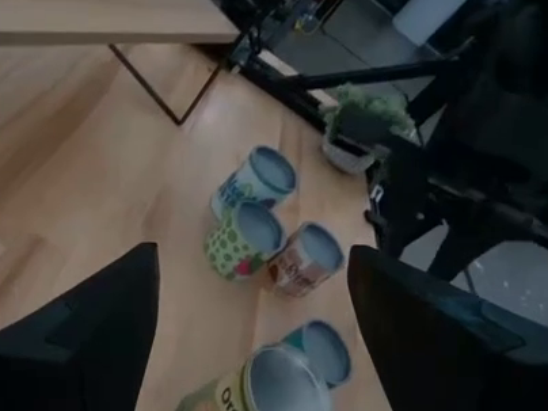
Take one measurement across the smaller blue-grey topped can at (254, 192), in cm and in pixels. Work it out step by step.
Real span ≈ 5.4 cm
Edge pixels: (235, 173), (270, 208)
Apparent span = sqrt((270 - 235)^2 + (208 - 173)^2) = 49 px
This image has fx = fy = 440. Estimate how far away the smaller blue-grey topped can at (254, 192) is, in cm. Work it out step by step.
Depth = focal length * real span / apparent span = 440 * 5.4 / 49 = 48.5 cm
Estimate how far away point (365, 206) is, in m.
0.733
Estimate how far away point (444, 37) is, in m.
5.076
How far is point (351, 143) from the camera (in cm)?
29.0
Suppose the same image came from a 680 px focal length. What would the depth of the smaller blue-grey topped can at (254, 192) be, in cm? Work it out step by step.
Depth = focal length * real span / apparent span = 680 * 5.4 / 49 = 74.9 cm
